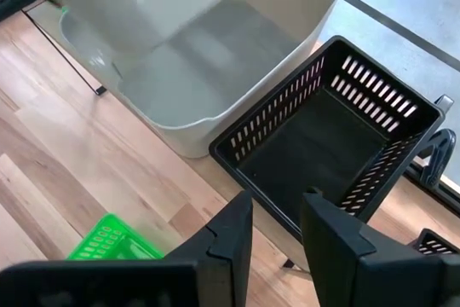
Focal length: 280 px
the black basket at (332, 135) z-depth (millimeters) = 257
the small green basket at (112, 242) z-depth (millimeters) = 353
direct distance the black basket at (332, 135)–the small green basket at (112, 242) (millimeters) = 300
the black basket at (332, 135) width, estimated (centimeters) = 11
